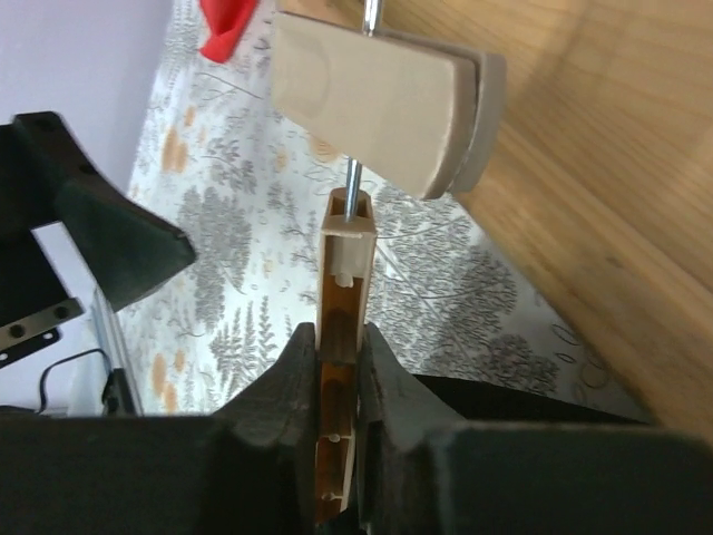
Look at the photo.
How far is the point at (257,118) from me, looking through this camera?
33.2 cm

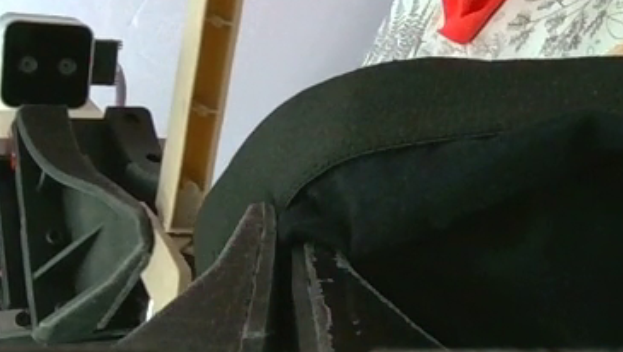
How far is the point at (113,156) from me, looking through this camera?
31.5 cm

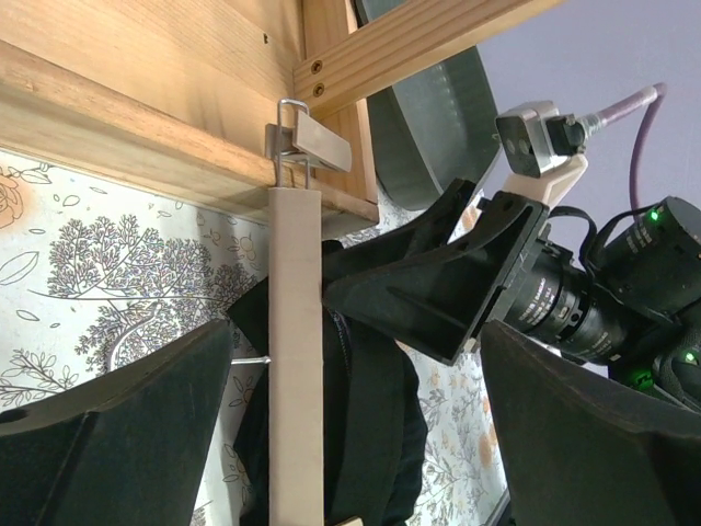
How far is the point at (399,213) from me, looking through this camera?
49.9 cm

